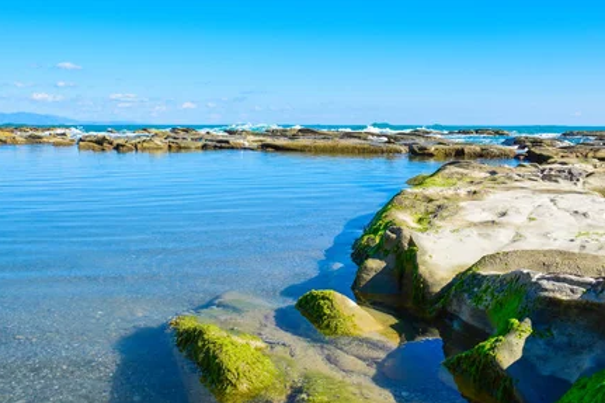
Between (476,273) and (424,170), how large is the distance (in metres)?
25.2

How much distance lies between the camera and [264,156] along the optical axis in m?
41.2

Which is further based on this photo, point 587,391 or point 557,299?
point 557,299

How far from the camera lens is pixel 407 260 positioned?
8.96 metres

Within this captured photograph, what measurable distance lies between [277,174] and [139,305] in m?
19.4

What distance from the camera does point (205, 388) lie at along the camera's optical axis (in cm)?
564

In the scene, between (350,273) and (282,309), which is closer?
(282,309)

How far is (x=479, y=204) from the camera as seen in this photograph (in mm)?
12046

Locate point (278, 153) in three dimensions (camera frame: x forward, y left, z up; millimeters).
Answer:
(45348, 1892, 3786)

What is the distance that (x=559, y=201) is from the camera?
12059 mm

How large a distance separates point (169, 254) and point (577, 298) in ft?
25.4

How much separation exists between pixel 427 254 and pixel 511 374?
3.53m

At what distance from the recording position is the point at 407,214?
11.5 m

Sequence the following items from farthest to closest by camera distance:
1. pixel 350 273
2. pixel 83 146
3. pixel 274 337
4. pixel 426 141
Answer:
pixel 426 141 > pixel 83 146 > pixel 350 273 > pixel 274 337

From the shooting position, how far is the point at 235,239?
12.7 m

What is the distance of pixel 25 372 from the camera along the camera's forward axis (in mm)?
6057

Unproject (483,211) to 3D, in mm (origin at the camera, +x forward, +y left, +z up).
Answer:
(11363, -3657, -202)

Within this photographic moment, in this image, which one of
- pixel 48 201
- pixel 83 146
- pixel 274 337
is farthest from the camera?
pixel 83 146

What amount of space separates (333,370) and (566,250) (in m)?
4.05

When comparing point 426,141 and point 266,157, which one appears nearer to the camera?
point 266,157

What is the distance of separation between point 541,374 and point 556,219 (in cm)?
566

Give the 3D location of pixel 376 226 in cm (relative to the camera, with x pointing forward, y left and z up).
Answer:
(1108, -146, -50)

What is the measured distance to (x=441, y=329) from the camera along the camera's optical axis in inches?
298
